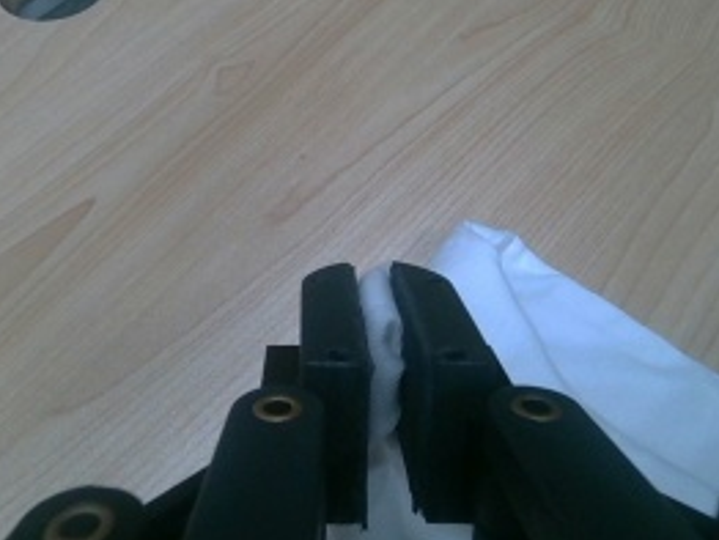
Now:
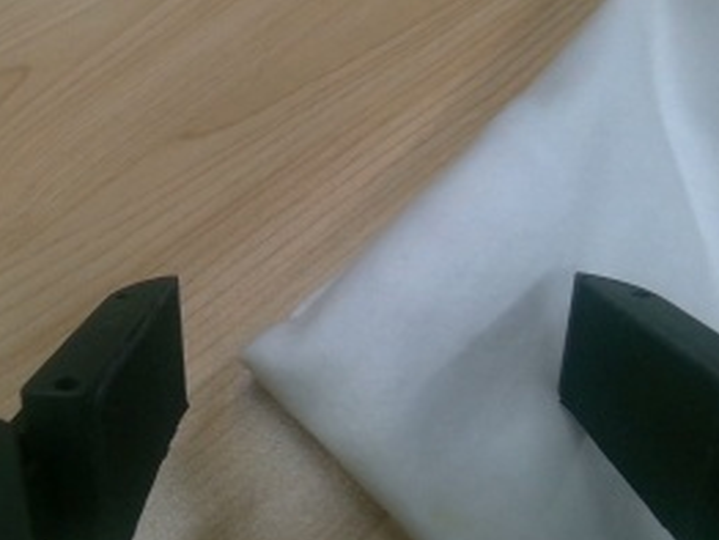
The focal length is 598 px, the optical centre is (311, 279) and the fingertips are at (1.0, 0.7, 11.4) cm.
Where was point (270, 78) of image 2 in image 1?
[131, 344]
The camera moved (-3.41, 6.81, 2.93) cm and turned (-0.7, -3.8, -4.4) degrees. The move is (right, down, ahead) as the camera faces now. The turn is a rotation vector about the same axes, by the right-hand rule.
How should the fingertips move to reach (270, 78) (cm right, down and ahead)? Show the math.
Match in image 1: (131, 344)
Lens distortion: small
Without the rotation = (131, 344) rotated by (0.7, 3.8, 4.4) degrees = (170, 323)
Shift in y = 323 - 78 = 245 px
Pixels from centre = 323 - 279 = 44 px
Depth = (focal length × move down - pixels from centre × move ahead) / shift = (598 × 6.81 - 44 × 2.93) / 245 = (4072.38 - 128.92) / 245 = 3943.46 / 245 = 16.1 cm
Right of the camera = (x - centre x) × depth / focal length = (270 - 311) × 16.1 / 598 = -1.1 cm
Down from the camera = (y - centre y) × depth / focal length = (78 - 279) × 16.1 / 598 = -5.4 cm
Offset = (right, down, depth) - fingertips = (-1.1, -5.4, 16.1) - (1.0, 0.7, 11.4) = (-2.1, -6.1, 4.7) cm
Between the fingers? no
